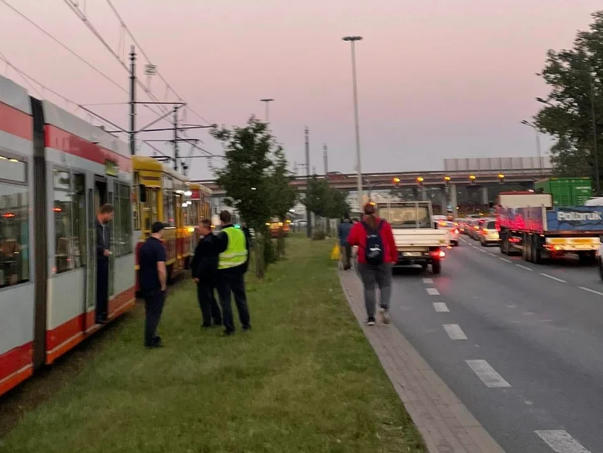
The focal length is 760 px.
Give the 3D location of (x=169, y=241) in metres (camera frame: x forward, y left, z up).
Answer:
(20.60, 3.56, -0.42)

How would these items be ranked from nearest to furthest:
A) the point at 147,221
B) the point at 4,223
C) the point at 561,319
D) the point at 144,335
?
the point at 4,223, the point at 144,335, the point at 561,319, the point at 147,221

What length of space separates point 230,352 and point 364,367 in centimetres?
205

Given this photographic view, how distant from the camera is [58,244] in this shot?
29.6ft

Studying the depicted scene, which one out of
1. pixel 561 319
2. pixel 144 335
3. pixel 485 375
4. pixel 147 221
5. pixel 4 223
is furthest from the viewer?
pixel 147 221

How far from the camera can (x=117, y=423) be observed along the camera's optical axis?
21.4ft

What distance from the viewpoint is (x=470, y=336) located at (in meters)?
11.6

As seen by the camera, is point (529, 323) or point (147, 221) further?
point (147, 221)

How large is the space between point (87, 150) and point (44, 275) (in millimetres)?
2787

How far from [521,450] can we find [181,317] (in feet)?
27.8

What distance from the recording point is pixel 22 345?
779 cm

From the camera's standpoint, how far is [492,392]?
7.94m

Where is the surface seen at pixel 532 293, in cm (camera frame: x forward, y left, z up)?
(1749, -537, -156)

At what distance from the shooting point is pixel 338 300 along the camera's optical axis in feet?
51.2

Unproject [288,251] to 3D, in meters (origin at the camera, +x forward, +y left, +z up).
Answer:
(42.63, 0.72, -1.40)

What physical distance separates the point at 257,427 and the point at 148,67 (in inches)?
916

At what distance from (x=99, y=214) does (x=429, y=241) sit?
44.9 feet

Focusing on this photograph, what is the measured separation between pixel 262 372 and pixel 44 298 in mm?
2569

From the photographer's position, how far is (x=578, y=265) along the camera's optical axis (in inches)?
1058

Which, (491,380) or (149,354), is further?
(149,354)

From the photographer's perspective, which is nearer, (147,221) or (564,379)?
(564,379)

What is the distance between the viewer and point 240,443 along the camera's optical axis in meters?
5.82

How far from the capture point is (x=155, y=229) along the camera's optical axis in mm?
10509
